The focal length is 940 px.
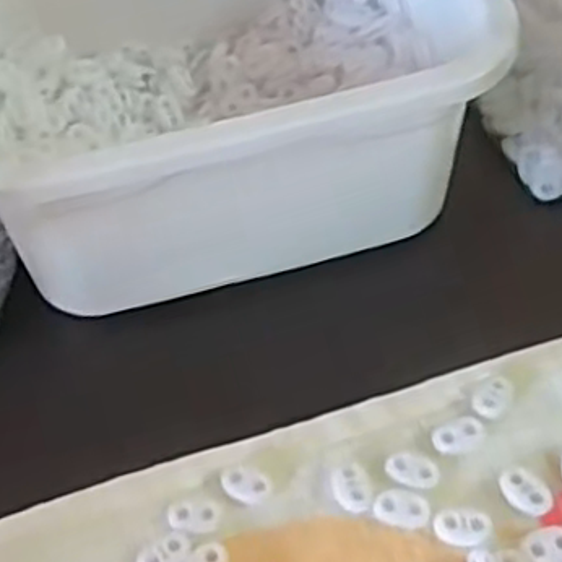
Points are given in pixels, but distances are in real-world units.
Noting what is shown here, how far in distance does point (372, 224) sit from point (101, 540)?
7.70 inches

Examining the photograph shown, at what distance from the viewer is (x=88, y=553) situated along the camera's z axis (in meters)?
0.385

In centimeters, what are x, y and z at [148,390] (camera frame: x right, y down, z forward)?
(-7.4, 6.0, 52.2)

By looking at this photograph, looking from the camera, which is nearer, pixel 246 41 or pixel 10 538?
pixel 10 538

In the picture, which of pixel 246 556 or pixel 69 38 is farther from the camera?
pixel 69 38

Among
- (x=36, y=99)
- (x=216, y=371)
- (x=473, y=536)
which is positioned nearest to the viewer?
(x=473, y=536)

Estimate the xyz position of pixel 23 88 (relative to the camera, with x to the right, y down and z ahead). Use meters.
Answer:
(-0.134, -0.100, 0.479)

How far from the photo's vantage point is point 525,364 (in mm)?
428

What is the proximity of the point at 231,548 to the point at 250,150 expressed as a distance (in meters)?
0.165

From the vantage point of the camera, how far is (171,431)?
527 mm

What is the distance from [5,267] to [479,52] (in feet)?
0.792

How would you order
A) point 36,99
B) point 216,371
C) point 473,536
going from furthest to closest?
point 216,371, point 36,99, point 473,536

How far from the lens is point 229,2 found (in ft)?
1.724

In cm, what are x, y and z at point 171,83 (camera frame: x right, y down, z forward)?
(-6.1, -11.0, 51.7)

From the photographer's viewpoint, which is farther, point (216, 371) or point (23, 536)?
point (216, 371)

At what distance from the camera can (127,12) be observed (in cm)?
51.1

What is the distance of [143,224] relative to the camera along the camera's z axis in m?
0.430

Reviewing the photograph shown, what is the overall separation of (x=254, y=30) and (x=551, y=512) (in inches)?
11.72

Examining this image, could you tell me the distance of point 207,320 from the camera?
528 mm

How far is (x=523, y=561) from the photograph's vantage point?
14.57 inches

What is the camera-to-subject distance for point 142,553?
0.378 metres

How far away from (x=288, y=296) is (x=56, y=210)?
0.614 ft

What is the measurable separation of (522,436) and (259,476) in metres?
0.112
